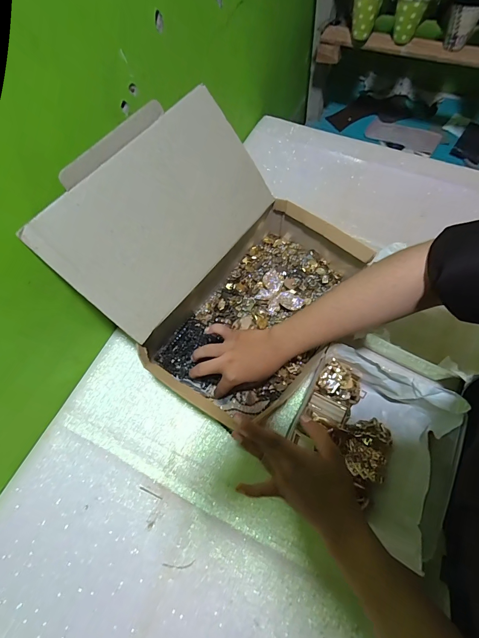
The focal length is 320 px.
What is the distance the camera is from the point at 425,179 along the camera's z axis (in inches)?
24.86

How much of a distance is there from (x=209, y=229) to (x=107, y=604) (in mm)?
519

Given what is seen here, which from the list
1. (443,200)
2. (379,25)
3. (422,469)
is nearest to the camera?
(422,469)

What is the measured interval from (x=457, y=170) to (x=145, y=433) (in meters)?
0.75

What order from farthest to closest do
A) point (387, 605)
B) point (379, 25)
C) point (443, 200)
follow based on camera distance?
point (379, 25)
point (443, 200)
point (387, 605)

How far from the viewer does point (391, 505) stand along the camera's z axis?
41.8 centimetres

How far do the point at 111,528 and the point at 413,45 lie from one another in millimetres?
997

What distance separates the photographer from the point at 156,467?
18.93 inches

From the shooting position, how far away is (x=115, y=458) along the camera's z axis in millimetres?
489

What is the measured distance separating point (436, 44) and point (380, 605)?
34.89 inches

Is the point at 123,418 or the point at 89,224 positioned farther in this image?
the point at 123,418

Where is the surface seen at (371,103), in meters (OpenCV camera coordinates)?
(0.387, -0.633, 0.953)

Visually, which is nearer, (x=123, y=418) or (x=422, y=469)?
(x=422, y=469)

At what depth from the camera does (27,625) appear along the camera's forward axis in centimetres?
41.5

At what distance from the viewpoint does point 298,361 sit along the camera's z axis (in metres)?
0.48

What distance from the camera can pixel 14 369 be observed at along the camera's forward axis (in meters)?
0.44

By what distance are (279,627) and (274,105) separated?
118.5 centimetres

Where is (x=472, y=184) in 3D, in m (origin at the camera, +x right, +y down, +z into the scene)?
(0.450, -0.259, 0.625)

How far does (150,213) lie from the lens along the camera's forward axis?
1.391 ft

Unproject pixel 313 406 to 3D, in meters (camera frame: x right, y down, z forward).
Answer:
(0.101, 0.120, 0.444)

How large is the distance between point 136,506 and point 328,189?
657 mm

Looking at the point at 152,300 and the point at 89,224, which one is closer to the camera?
the point at 89,224

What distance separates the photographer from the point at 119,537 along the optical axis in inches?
17.58
